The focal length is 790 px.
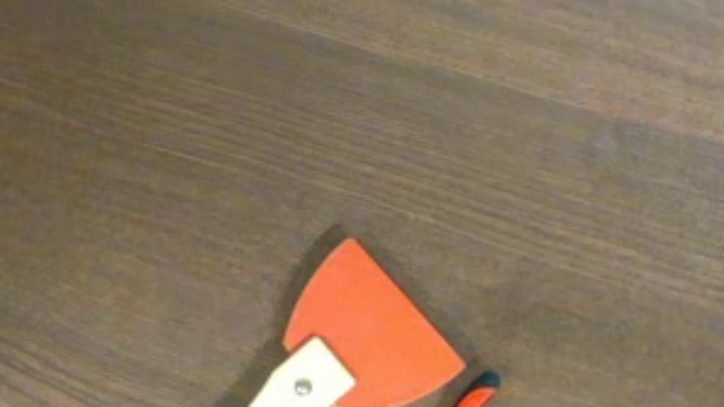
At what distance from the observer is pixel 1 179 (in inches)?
19.13

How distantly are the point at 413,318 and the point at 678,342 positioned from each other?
0.504 ft

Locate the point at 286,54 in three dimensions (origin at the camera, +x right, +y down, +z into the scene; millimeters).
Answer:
(-50, -97, 520)

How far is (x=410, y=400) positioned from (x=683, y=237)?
0.633 feet

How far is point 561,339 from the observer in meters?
0.464

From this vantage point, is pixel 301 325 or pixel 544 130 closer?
pixel 301 325

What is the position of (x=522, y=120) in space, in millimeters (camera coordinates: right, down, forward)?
(100, -52, 509)

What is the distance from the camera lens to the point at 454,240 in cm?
48.2

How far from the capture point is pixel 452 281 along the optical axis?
0.474 m

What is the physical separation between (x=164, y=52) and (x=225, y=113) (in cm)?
6.2

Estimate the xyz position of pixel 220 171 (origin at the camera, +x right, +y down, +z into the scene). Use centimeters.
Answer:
(-8.9, -2.0, 49.2)

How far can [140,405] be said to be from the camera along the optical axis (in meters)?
0.443

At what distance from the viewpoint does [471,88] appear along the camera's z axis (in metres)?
0.516

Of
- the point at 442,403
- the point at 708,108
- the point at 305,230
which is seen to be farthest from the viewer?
the point at 708,108

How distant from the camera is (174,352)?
454 mm

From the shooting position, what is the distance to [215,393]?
0.447m

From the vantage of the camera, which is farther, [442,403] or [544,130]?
[544,130]

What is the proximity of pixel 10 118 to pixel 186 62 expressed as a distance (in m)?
0.120

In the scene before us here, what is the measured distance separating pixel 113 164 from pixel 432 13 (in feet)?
0.756

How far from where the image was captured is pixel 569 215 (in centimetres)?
48.9

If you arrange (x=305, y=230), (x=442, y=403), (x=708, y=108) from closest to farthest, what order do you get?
(x=442, y=403)
(x=305, y=230)
(x=708, y=108)

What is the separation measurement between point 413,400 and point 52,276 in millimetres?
228
